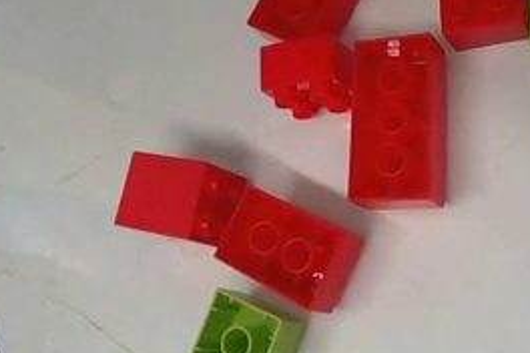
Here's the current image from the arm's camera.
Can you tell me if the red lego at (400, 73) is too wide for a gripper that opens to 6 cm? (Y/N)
N
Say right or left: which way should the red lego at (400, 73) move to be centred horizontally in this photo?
left
